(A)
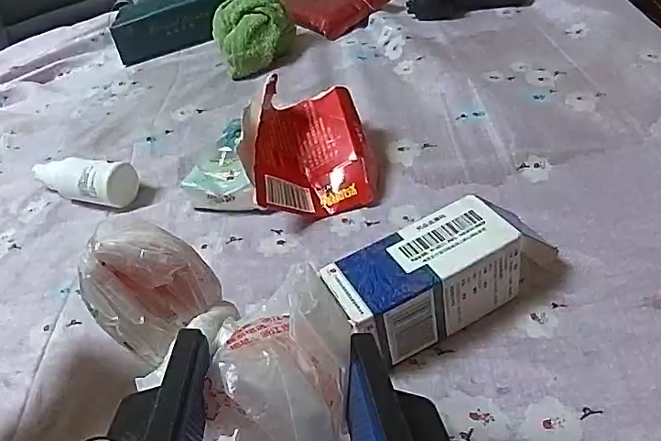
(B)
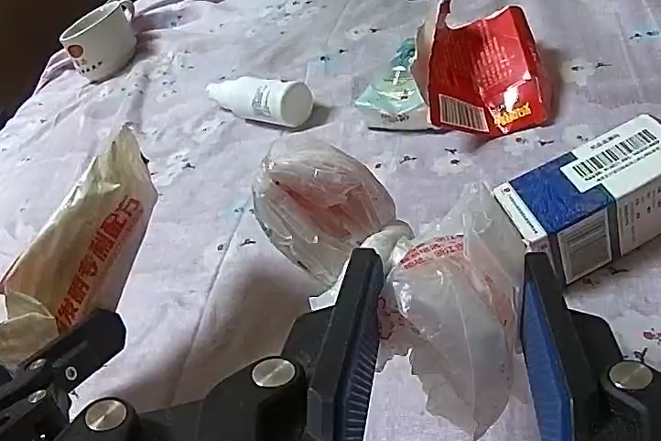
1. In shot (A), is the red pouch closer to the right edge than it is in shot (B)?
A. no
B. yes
A. no
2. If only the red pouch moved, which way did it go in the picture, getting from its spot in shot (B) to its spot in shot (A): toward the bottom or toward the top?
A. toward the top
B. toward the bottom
B. toward the bottom
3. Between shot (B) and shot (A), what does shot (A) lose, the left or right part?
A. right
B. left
B. left
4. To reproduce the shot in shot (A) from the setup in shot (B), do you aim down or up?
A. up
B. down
A. up
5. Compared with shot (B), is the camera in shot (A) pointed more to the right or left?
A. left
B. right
B. right
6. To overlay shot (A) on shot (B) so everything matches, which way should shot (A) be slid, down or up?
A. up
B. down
A. up
